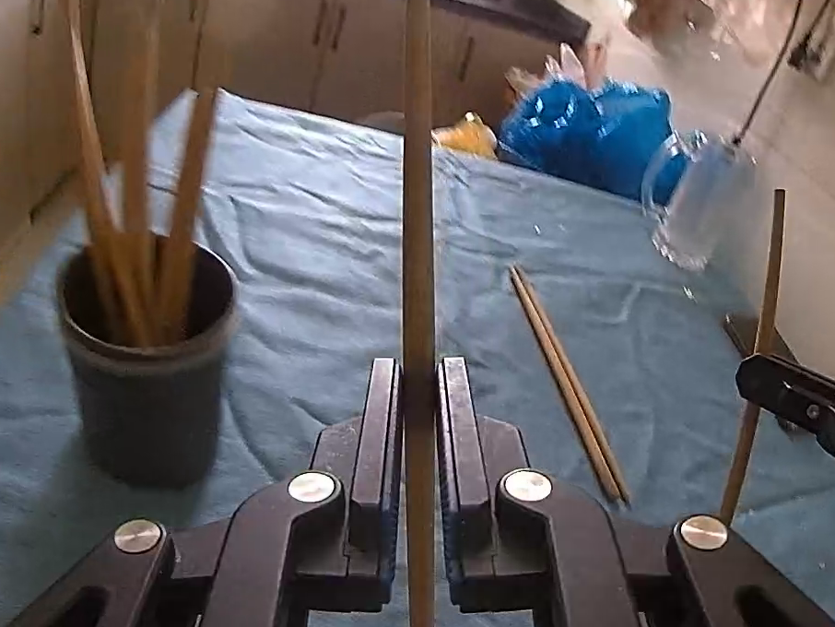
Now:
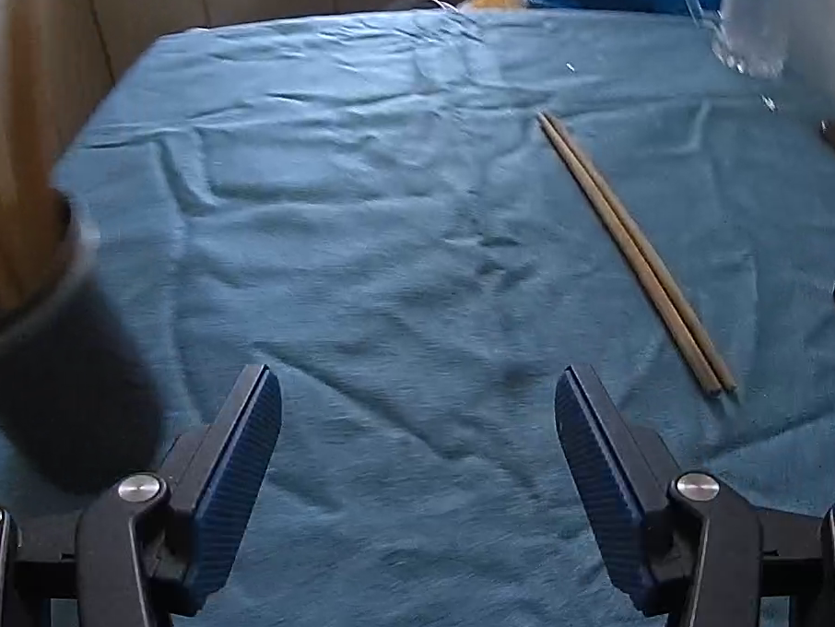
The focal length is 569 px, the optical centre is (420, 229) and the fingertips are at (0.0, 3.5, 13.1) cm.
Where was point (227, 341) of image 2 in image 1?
[268, 392]
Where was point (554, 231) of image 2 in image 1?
[512, 363]
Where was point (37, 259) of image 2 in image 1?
[172, 302]
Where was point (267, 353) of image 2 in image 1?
[301, 408]
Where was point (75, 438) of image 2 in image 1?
[164, 451]
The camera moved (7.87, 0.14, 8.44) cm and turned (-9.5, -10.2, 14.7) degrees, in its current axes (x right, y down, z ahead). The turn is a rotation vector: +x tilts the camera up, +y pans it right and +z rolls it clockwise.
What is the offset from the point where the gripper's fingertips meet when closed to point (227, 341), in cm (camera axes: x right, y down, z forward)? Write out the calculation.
In image 1: (268, 392)
Lens distortion: small
With the camera's turn undone = (268, 392) rotated by (9.5, 10.2, -14.7) degrees = (407, 310)
Parallax in x = 407 - 227 = 180 px
Pixels from centre = 407 - 420 = -13 px
Depth = (focal length * move right - pixels from centre * move ahead) / parallax = (569 * 7.87 - (-13) * 8.44) / 180 = (4478.03 - (-109.72)) / 180 = 4587.75 / 180 = 25.5 cm
Right of the camera ~ -9.2 cm
Down from the camera ~ 5.3 cm
From the fingertips = (right, down, depth) - fingertips = (-9.2, 5.3, 25.5) - (0.0, 3.5, 13.1) = (-9.2, 1.8, 12.4) cm
Between the fingers? no
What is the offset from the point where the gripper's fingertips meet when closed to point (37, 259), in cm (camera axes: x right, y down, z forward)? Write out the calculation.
In image 1: (172, 302)
Lens distortion: too large to triangulate
Depth ~ 17.2 cm
Right of the camera ~ -13.9 cm
Down from the camera ~ 1.1 cm
From the fingertips = (right, down, depth) - fingertips = (-13.9, 1.1, 17.2) - (0.0, 3.5, 13.1) = (-13.9, -2.4, 4.1) cm
Between the fingers? no
